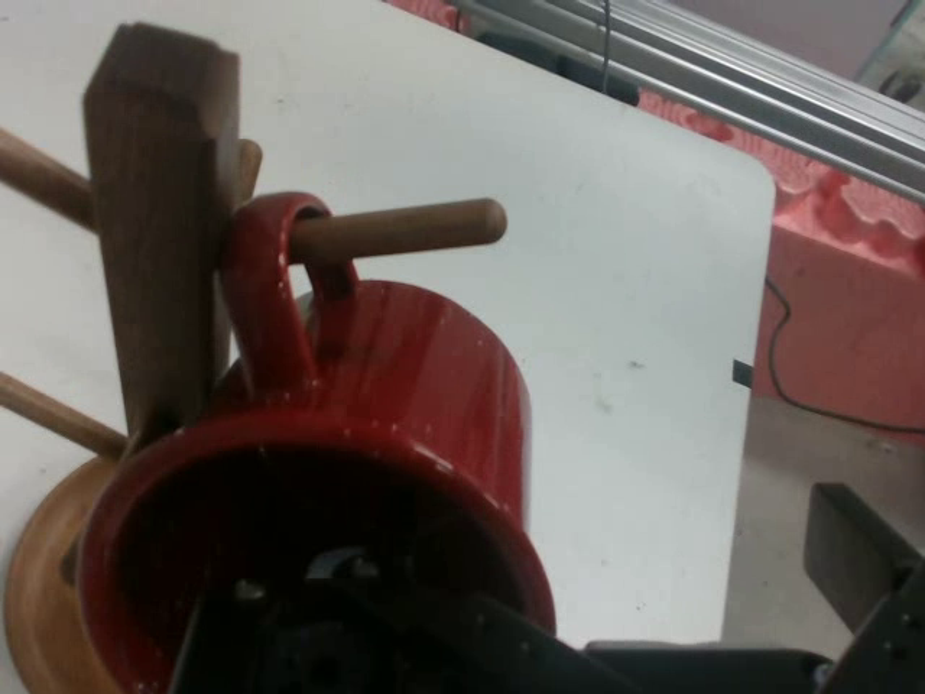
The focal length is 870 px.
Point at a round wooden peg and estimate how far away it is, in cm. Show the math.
Pixel: (421, 230)
Edge pixels: (289, 244), (506, 219)
Size in pixels = √((506 - 289)² + (244 - 219)²) = 218 px
Physical size ≈ 4.6 cm
Distance = focal length · physical size / size in pixels = 870 · 4.6 / 218 = 18.4 cm
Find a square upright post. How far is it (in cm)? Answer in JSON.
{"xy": [152, 217], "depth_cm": 16.7}
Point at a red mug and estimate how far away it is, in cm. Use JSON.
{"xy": [421, 392], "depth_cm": 18.6}
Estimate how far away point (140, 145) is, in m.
0.153
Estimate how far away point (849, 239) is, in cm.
108.0
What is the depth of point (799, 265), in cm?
111.3
